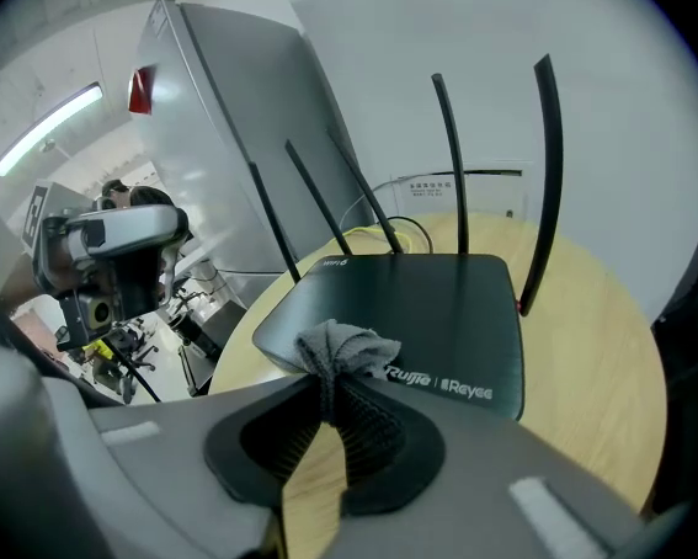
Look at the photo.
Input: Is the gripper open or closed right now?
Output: The gripper is closed on something it is holding.
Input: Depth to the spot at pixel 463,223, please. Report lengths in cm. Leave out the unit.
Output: 18.1
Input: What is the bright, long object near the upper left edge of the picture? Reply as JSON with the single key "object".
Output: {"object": "ceiling light"}
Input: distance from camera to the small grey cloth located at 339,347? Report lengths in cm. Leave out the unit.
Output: 10.5
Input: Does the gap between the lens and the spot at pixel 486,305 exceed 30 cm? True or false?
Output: false
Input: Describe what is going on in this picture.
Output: A gripper is holding a bunched grey cloth over a black router that sits on a round, light wooden table. A tall grey cabinet-like object and a white wall stand behind the table. On the left, another gripper-like device is held up, with a cluttered room beyond it.
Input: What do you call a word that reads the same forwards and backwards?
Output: A palindrome
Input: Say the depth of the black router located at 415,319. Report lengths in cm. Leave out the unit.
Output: 14.5
